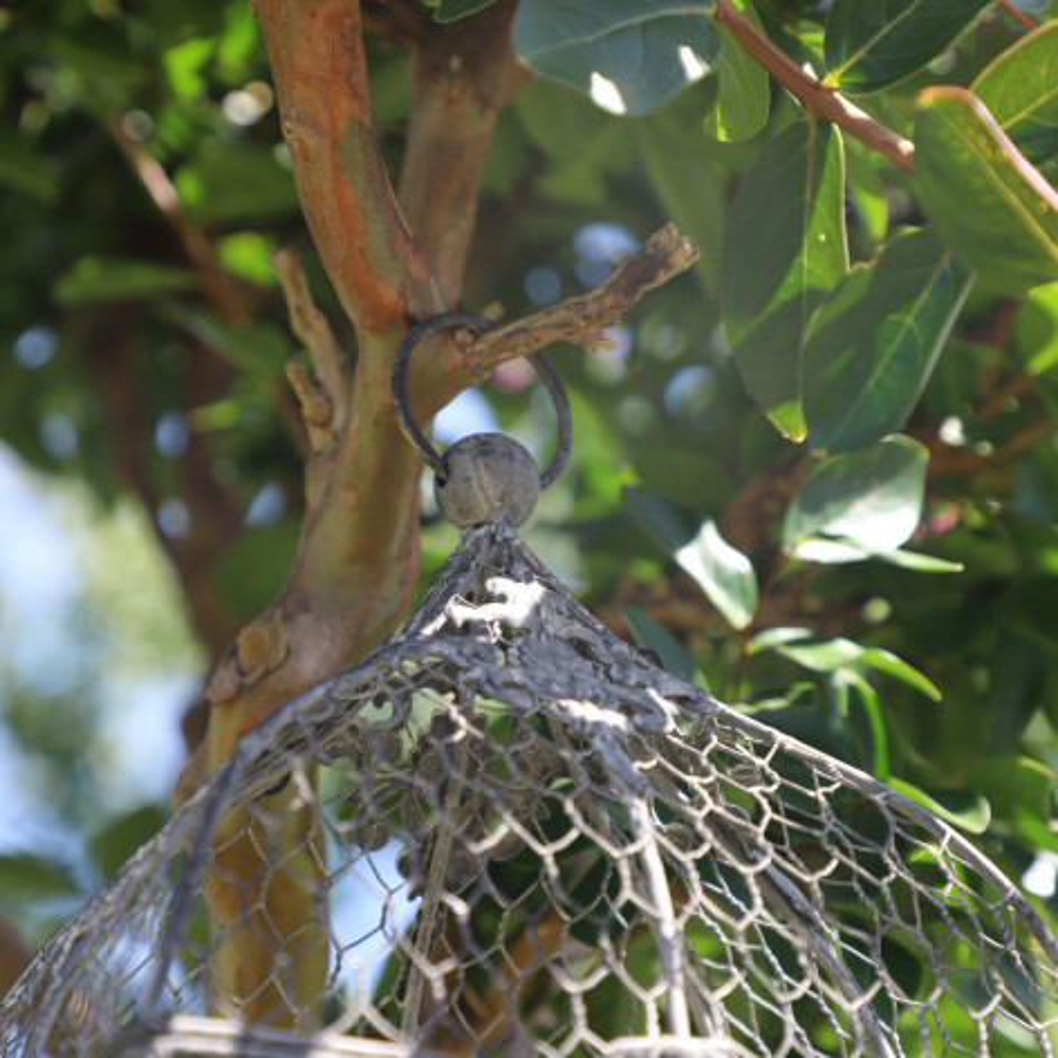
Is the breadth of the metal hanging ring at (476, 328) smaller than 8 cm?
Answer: Yes
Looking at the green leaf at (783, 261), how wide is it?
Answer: 2.9 cm
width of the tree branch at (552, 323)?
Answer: 1.3 cm
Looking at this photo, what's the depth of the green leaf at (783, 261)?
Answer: 48.8 cm
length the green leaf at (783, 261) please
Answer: 6.9 cm
